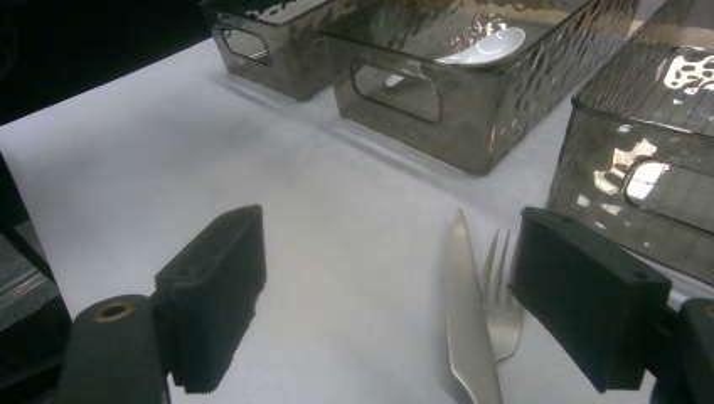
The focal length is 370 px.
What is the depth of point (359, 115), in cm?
31.1
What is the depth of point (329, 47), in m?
0.285
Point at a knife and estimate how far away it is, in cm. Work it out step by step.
Pixel: (467, 329)
Endpoints: (447, 313), (482, 306)
Size in pixels = √((482 − 447)² + (313 − 306)²) = 36 px
Actual size ≈ 1.8 cm
Distance = focal length × actual size ÷ size in pixels = 370 × 1.8 ÷ 36 = 18.5 cm
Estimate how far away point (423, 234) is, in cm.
22.6
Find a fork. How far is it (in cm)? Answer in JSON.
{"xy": [502, 307], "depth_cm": 18.5}
